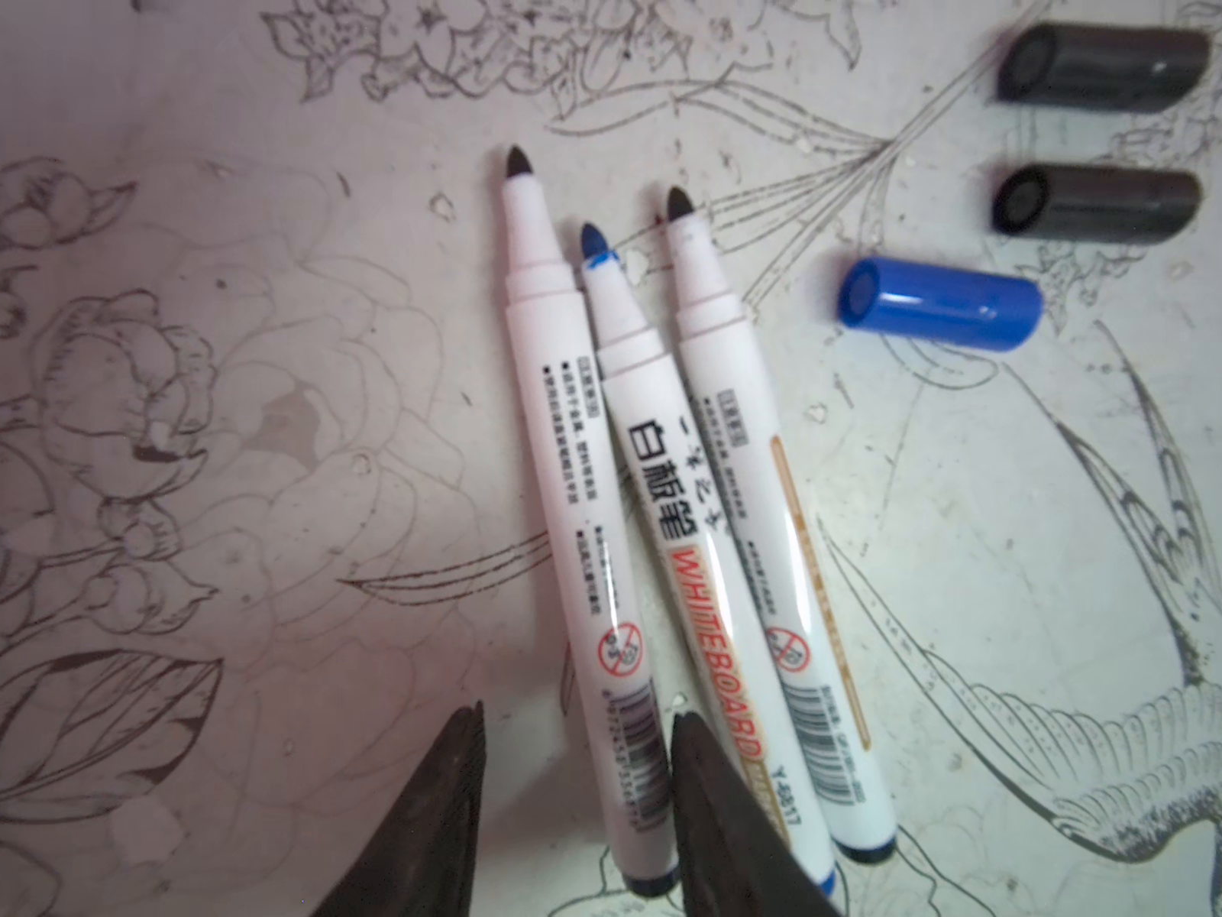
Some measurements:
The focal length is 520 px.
Which direction, right or left as seen by the camera, moves the white pen at (724, 361) horizontally farther from the black pen cap at (1055, 202)? Format: JSON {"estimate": "left"}
In a copy of this image mirrored left-to-right, is the white pen at (724, 361) to the left or right of the black pen cap at (1055, 202)? Format: JSON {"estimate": "right"}
Picture a shutter sliding down over the image from the top. Which gets covered first: the black pen cap at (1055, 202) or the white pen at (724, 361)? Format: JSON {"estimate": "the black pen cap"}
